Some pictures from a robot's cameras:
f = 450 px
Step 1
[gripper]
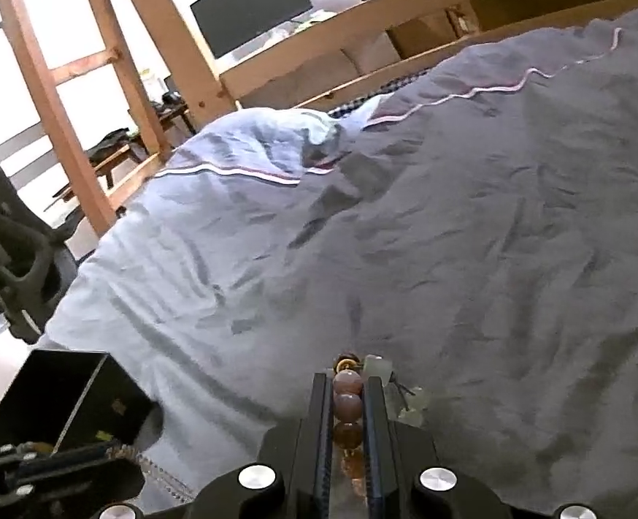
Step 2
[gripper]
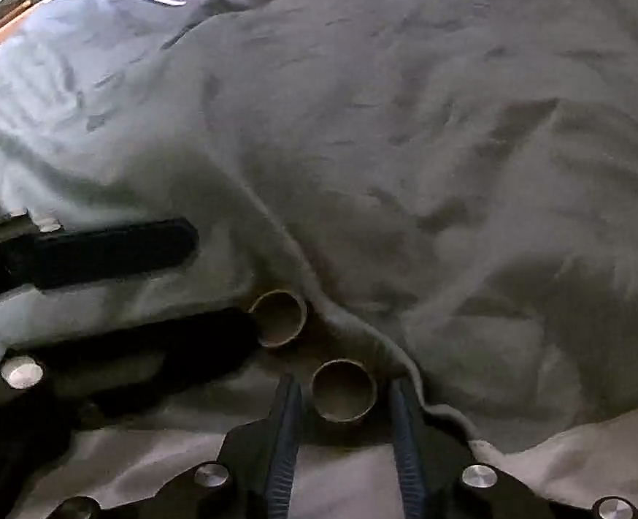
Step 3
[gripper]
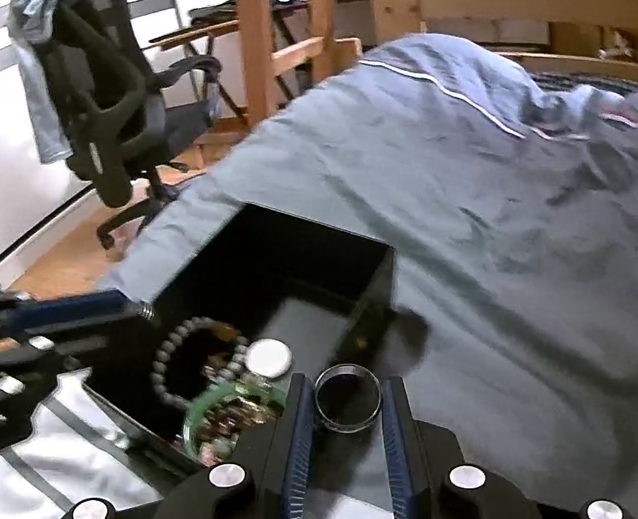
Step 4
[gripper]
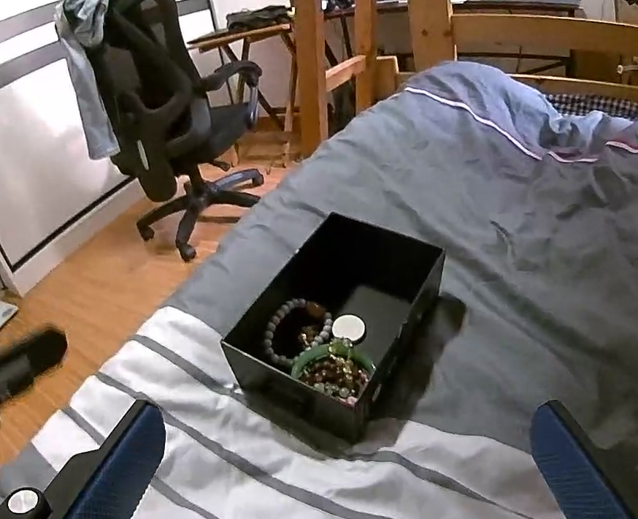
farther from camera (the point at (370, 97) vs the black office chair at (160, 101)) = black office chair at (160, 101)
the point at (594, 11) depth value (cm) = 155
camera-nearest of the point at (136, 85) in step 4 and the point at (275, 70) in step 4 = point at (136, 85) in step 4
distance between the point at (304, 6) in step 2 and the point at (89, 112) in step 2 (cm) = 18
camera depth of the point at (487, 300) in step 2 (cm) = 11
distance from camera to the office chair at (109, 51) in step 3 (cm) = 118
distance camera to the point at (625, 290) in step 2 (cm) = 9
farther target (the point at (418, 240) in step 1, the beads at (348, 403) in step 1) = point at (418, 240) in step 1
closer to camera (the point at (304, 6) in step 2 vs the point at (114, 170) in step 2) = point at (114, 170) in step 2
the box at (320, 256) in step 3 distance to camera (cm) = 31
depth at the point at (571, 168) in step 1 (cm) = 30
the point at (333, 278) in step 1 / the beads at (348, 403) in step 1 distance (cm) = 21
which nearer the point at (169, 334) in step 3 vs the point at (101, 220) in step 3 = point at (169, 334) in step 3
